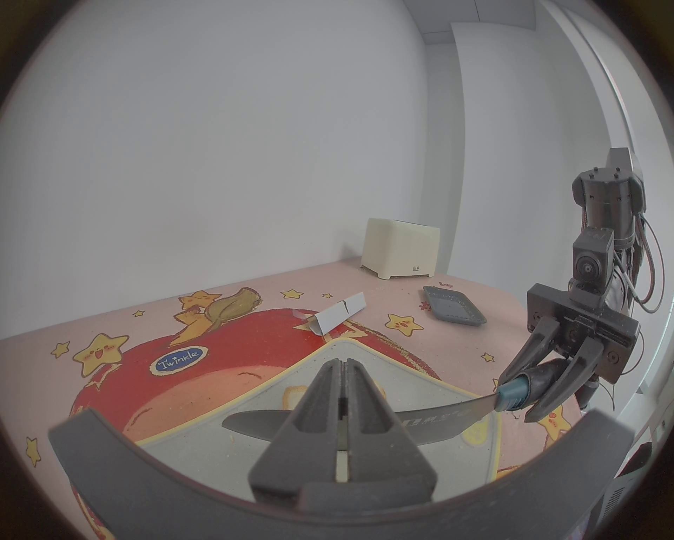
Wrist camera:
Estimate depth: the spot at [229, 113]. 9.6 inches
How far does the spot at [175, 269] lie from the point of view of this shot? 9.8 inches
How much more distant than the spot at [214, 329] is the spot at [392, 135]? 20.6 inches
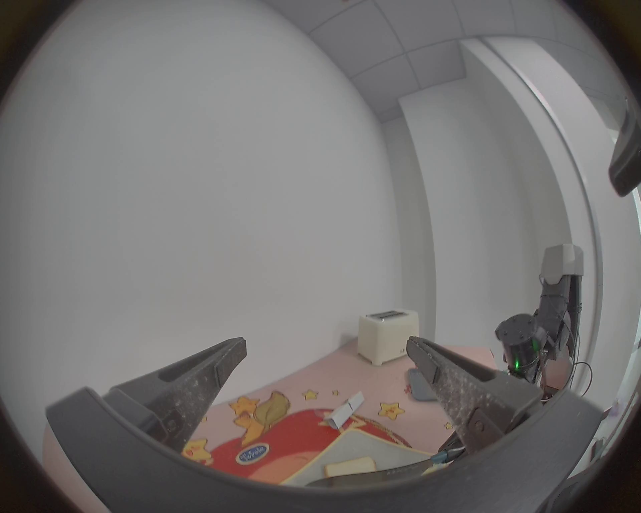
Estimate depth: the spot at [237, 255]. 15.5 inches
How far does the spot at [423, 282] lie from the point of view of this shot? 51.9 inches
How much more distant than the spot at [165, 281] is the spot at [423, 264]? 41.8 inches
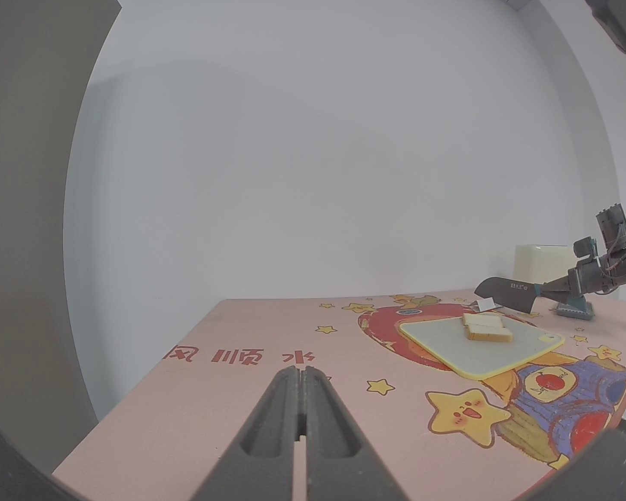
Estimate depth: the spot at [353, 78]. 25.0 inches
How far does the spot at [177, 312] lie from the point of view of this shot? 22.0 inches
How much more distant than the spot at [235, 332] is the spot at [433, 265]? 13.0 inches
